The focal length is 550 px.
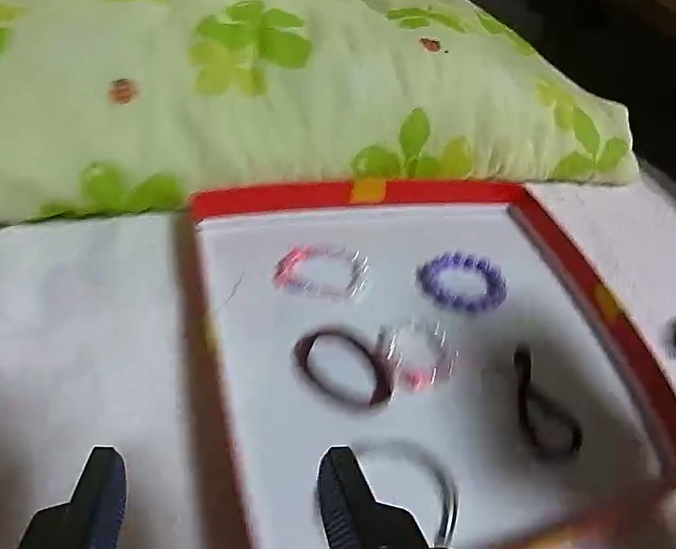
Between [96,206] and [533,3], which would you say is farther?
[533,3]

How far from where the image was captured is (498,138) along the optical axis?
45.6 centimetres

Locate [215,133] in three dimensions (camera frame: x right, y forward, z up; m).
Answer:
(-0.082, 0.366, 0.100)

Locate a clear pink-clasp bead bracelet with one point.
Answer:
(321, 274)

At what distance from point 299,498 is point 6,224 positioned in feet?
0.950

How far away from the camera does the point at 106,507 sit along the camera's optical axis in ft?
0.308

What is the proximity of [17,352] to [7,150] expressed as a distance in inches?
5.70

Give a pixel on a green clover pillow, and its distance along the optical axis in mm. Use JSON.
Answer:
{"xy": [166, 105], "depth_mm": 351}

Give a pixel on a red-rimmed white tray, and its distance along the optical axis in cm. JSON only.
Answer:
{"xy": [609, 305], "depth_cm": 34.5}

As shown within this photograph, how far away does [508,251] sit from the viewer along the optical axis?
399 millimetres

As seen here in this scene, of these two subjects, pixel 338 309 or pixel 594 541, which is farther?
pixel 338 309

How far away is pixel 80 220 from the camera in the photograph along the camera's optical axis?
1.175ft

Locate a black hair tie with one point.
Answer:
[542,411]

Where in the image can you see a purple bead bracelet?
(462, 282)

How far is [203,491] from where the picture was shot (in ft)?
0.748

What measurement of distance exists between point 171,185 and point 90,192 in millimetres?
56

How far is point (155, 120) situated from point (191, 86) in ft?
0.124

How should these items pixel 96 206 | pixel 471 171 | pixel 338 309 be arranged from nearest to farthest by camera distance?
pixel 338 309, pixel 96 206, pixel 471 171

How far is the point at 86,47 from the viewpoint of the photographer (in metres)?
0.339

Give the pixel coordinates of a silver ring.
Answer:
(405,482)

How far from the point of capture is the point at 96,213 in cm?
36.0

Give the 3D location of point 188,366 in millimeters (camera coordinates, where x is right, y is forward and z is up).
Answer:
(-79, 279, -49)

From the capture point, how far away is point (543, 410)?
29.0cm
